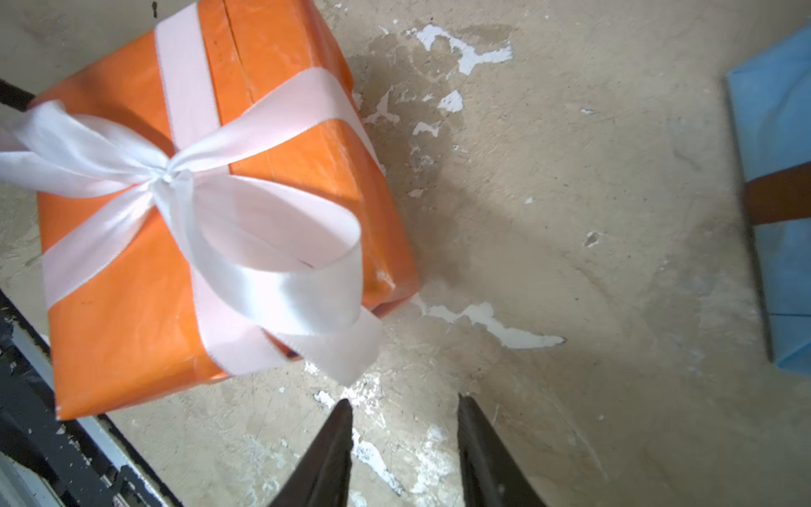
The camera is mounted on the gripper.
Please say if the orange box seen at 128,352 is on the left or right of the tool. left
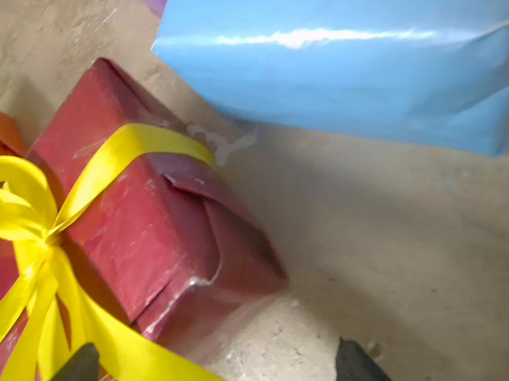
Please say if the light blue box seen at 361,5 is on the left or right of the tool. right
